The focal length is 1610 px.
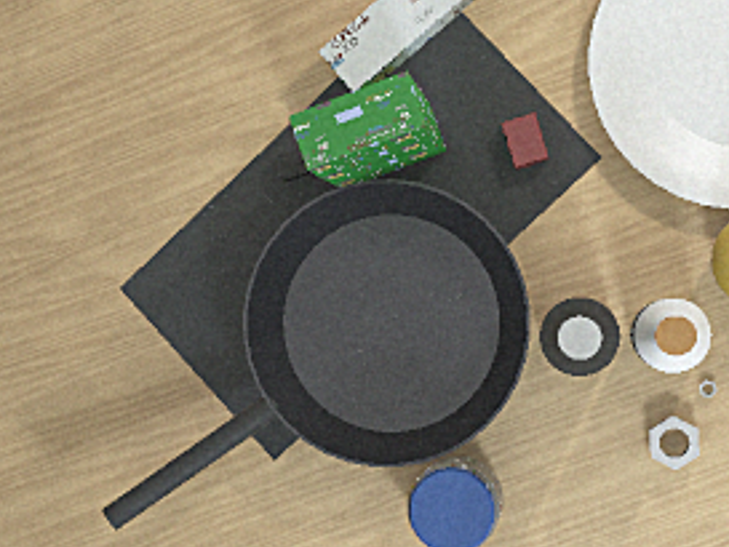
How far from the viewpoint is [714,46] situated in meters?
1.353

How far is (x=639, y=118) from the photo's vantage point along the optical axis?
1.351 metres

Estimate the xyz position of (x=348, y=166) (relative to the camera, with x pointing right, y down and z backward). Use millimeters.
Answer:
(-13, -84, -1269)

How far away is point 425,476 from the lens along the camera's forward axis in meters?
1.284

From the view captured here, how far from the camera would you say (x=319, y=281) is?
1.390 meters

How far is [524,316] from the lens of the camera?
4.358 ft

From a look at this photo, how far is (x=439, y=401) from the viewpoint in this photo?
4.507ft

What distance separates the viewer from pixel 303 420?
4.465 feet

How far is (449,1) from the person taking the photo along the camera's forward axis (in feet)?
4.415

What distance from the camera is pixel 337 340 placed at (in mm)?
1387
